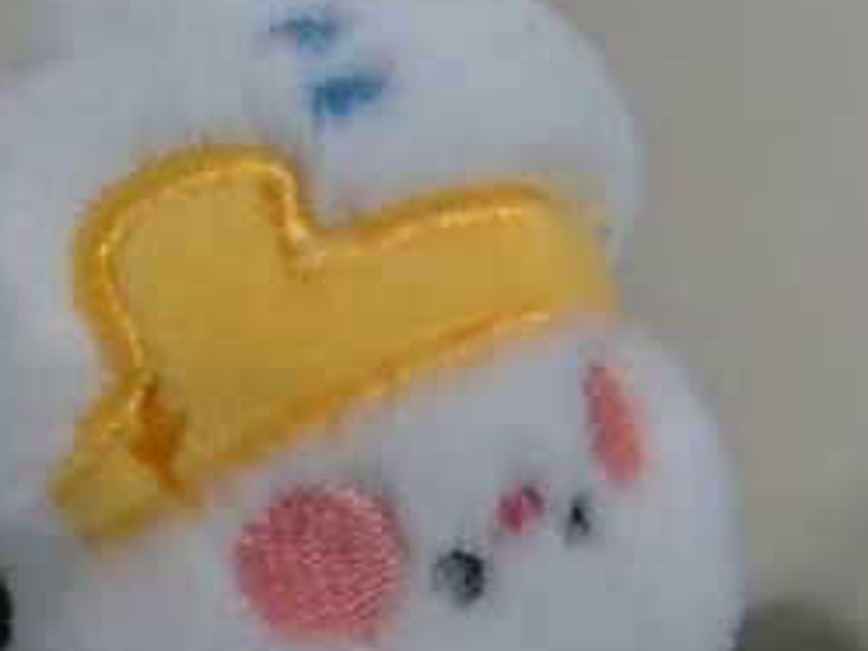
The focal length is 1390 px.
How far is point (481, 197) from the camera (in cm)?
9.2
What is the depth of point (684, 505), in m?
0.091
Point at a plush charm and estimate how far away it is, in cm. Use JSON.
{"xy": [302, 418], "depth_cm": 8.5}
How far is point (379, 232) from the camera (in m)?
0.089
